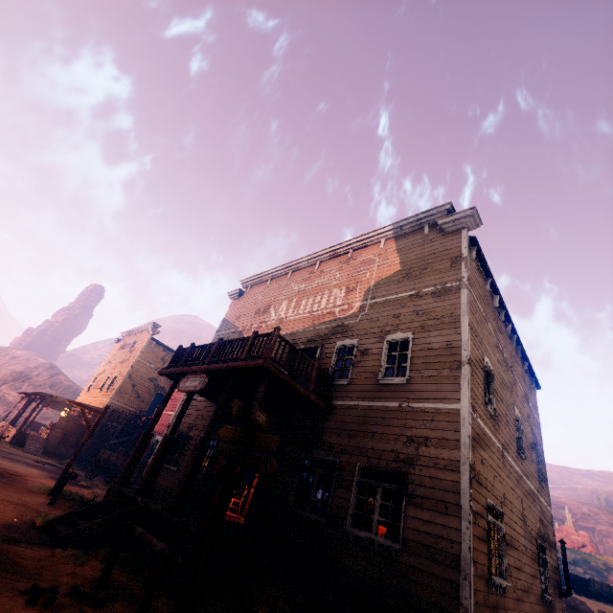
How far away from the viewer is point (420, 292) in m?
10.4

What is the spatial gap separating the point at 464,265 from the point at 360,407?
562 centimetres

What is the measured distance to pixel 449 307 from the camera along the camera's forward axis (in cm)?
936

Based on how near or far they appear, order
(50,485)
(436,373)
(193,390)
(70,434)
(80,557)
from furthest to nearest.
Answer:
(70,434), (50,485), (193,390), (436,373), (80,557)

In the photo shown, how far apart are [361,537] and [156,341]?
89.9 feet

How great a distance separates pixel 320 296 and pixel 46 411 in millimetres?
65990

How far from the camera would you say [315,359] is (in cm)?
982

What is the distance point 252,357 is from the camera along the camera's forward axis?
876 centimetres

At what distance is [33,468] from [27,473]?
99.7 inches

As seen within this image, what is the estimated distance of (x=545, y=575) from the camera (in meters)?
10.8

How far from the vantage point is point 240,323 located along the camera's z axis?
1730 cm

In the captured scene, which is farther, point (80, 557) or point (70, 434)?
point (70, 434)

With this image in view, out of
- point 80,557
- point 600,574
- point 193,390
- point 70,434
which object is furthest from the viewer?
point 600,574

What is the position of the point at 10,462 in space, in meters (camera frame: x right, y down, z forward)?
(-14.03, 7.37, 14.51)

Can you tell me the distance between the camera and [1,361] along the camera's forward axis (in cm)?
6700

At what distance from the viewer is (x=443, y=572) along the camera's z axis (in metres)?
5.91

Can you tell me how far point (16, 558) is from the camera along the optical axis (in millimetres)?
5051

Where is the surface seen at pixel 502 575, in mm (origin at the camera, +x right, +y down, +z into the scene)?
(4636, 6359, 7254)

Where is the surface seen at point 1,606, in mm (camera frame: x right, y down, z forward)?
(-3668, 3611, 3686)

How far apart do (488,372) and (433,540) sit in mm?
5511

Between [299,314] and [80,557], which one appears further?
[299,314]

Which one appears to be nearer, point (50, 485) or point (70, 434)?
point (50, 485)

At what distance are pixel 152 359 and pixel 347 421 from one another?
25.6 m
